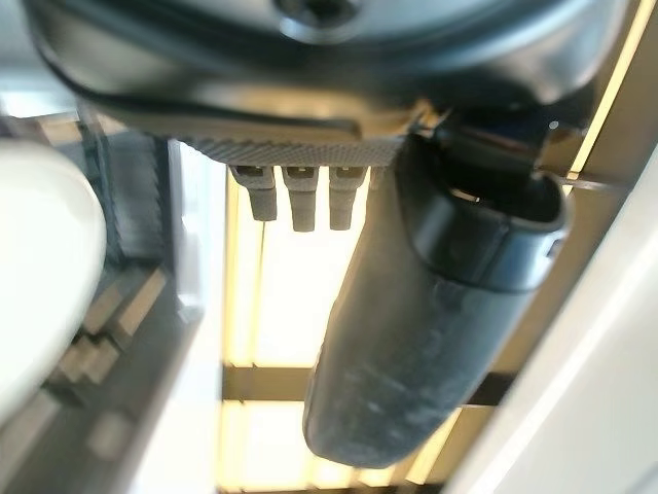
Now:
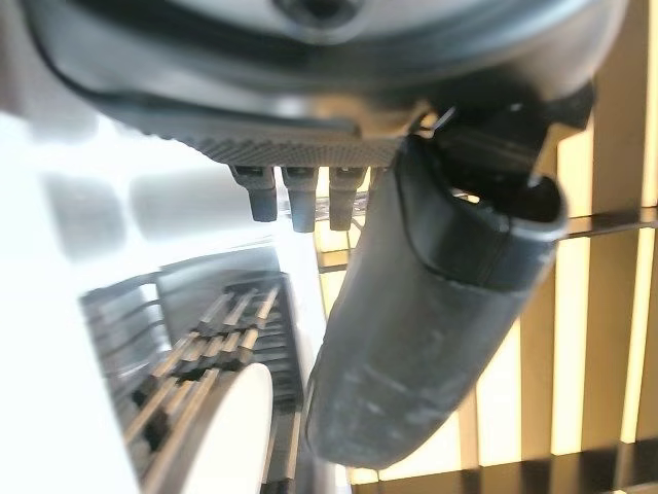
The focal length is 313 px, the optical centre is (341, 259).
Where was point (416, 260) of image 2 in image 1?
on the gripper
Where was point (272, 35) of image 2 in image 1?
on the gripper
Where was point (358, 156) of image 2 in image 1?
on the gripper
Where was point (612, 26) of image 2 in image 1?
on the gripper
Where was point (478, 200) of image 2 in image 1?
on the gripper
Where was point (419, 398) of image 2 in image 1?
on the gripper
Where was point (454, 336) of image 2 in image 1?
on the gripper
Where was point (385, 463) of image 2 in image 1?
on the gripper
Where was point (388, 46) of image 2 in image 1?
on the gripper
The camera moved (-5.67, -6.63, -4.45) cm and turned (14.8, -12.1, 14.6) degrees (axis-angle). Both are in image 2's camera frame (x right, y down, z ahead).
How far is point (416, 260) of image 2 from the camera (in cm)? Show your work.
Match in image 1: it moves with the camera, so can't triangulate
Depth by eye ≈ 5.4 cm
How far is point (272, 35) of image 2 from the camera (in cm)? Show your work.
Match in image 1: it moves with the camera, so can't triangulate
Depth by eye ≈ 4.4 cm
